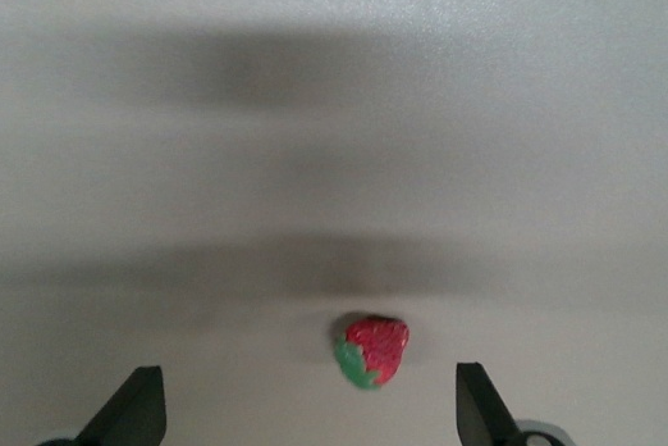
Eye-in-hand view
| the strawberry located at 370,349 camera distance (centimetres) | 23.6 |
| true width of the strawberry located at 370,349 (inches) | 1.3 |
